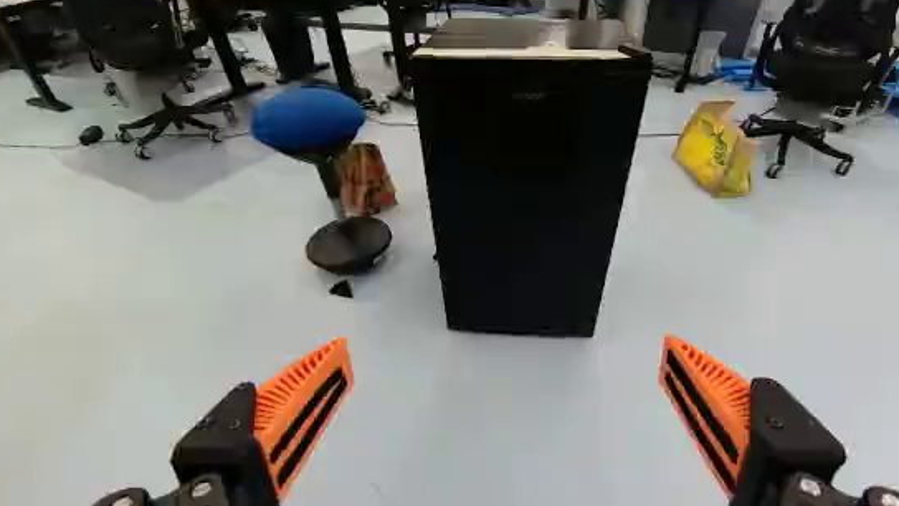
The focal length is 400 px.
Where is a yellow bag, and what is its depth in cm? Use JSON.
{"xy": [713, 149], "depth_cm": 182.1}
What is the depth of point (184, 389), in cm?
108.1
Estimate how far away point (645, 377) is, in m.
1.099
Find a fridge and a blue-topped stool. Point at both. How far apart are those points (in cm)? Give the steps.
Fridge: at (529, 187), depth ≈ 88.3 cm
Blue-topped stool: at (306, 121), depth ≈ 105.8 cm
Gap in the image plane ≈ 62.4 cm
Depth gap = 105.8 − 88.3 = 17.5 cm
Total distance = √(gap in the image plane² + depth gap²) = √(62.4² + 17.5²) = 64.8 cm
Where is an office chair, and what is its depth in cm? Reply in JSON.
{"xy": [825, 12], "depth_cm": 162.4}
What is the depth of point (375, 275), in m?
1.432
